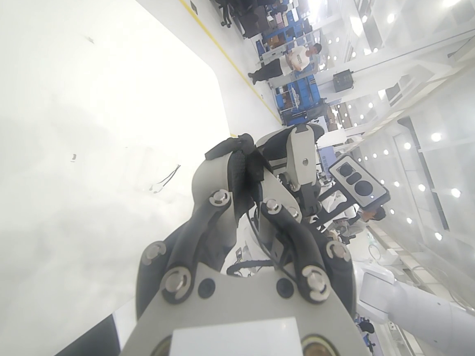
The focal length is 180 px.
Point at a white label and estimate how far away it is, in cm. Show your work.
Pixel: (265, 348)
Edge pixels: (171, 346), (301, 346)
Size in the image = 301 - 171 = 130 px
Real size ~ 3.4 cm
Depth = focal length * real size / size in the image = 180 * 3.4 / 130 = 4.7 cm
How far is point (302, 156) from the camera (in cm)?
14.4
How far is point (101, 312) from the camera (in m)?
0.232
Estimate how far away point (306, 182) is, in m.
0.150
